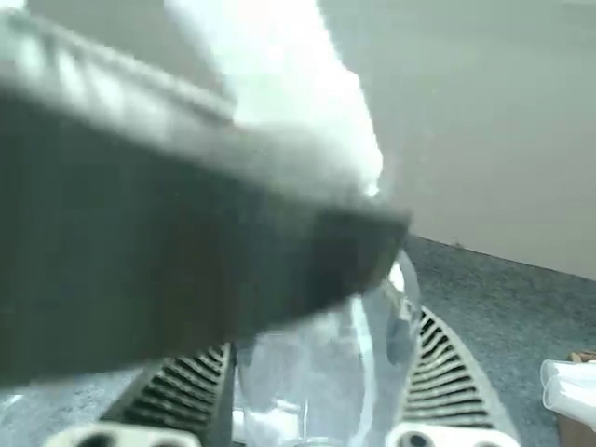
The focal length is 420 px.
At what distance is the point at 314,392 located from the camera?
98mm

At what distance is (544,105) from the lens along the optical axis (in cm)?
38.6

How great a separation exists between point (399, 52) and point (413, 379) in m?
0.388

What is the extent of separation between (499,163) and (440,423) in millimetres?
395

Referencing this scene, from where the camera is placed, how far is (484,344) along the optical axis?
1.090 ft

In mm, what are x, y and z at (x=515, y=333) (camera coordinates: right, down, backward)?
(169, 90, -346)

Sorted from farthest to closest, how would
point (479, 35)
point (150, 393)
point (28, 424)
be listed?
1. point (479, 35)
2. point (28, 424)
3. point (150, 393)

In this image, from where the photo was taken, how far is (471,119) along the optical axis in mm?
415

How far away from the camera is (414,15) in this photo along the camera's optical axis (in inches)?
15.56

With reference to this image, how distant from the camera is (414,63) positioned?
0.413m

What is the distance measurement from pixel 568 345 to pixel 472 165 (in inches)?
7.38

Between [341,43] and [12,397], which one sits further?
[341,43]

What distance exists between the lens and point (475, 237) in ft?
1.506

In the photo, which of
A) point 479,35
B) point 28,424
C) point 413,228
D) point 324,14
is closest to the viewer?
point 28,424

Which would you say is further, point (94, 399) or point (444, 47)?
point (444, 47)

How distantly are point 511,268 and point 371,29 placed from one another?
281mm

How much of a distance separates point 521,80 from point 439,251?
184 mm

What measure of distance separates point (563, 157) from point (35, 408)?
0.461m

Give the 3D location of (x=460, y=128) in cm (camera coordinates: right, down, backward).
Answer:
(15.2, -9.6, -42.1)

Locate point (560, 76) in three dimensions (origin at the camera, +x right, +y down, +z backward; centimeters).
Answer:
(22.2, -13.0, -37.2)

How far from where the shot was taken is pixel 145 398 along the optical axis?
0.082 metres

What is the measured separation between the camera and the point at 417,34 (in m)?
0.402
